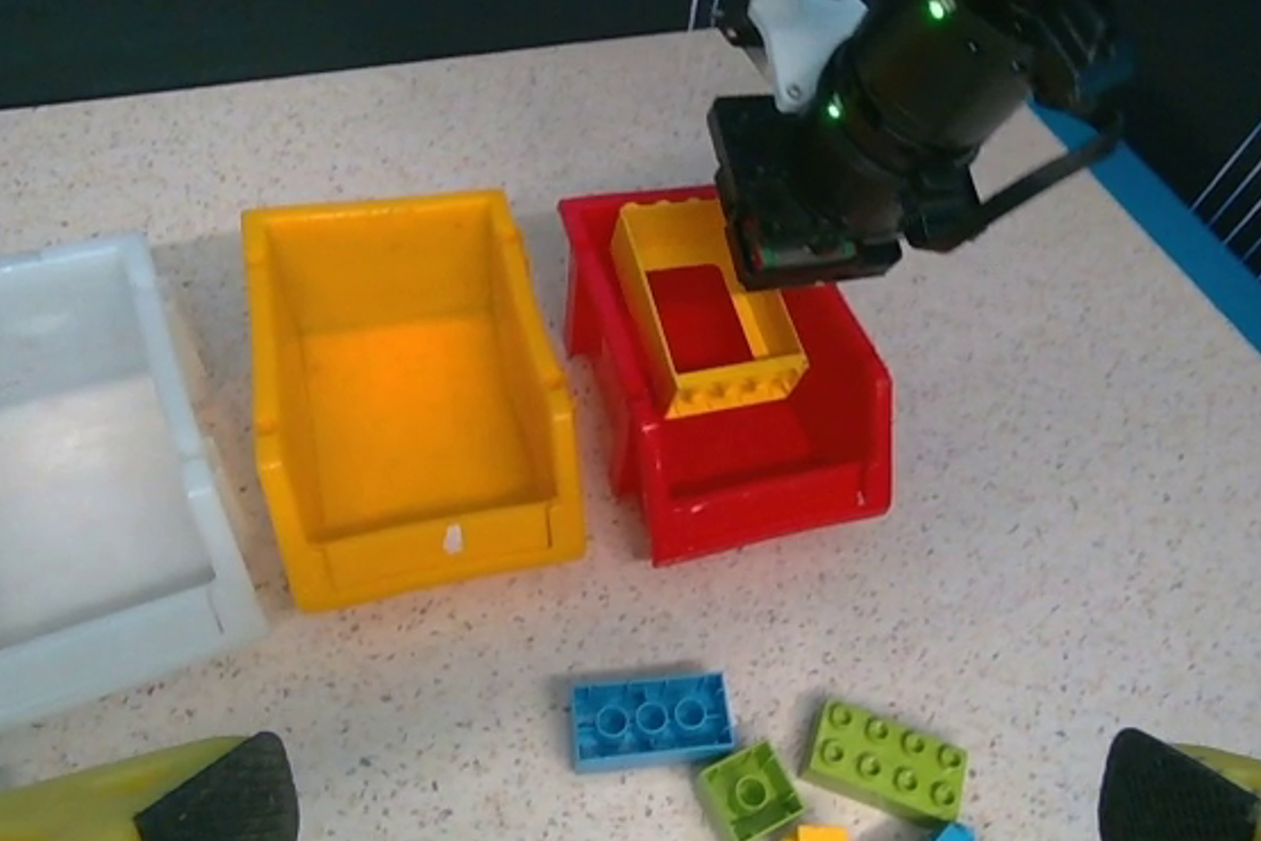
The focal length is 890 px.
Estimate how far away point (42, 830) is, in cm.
7.0
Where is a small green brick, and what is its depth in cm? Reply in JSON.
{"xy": [873, 760], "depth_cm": 36.1}
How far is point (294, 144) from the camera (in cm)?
53.8
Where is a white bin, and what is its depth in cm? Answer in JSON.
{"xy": [105, 578], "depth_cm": 37.2}
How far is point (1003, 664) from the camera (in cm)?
41.8
